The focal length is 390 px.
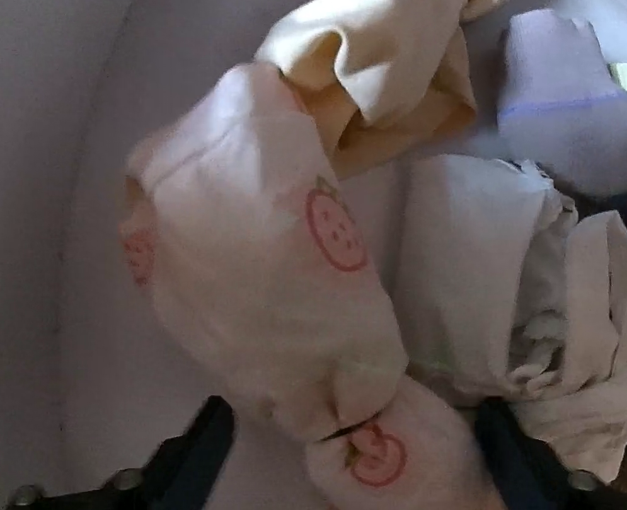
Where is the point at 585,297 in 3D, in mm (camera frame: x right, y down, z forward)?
(67, 9, 78)

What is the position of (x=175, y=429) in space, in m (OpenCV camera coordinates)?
(-0.039, 0.046, 0.093)

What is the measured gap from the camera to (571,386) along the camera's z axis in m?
0.08

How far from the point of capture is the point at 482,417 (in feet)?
0.28

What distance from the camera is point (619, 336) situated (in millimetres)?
77

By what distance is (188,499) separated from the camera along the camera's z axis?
0.216 feet

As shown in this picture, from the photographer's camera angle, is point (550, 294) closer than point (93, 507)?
No

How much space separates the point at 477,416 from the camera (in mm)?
88

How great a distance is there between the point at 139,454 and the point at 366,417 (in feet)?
0.22

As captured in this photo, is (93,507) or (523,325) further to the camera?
(523,325)

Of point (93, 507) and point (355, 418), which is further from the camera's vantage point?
point (355, 418)

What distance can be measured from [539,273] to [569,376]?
0.03 metres

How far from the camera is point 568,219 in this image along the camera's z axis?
8.5 cm

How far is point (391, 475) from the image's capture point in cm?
7.1

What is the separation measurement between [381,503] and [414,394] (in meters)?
0.03

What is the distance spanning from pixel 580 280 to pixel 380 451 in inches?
2.52

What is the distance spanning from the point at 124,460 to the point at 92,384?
0.078 ft

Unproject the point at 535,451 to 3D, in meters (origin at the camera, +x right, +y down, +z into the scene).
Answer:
(0.047, 0.041, 0.064)

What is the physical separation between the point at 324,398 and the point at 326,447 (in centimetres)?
1.2

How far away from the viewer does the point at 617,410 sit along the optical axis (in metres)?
0.07

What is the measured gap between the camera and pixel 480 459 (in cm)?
8.0
